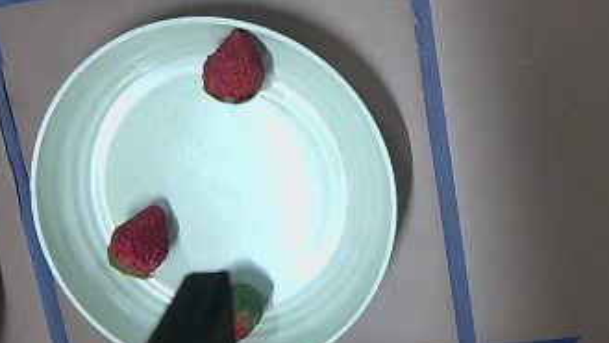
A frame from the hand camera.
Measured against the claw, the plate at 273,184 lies left.
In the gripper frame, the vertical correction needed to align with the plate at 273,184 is 8.0 cm down.
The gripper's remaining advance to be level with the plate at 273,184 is 30.0 cm.
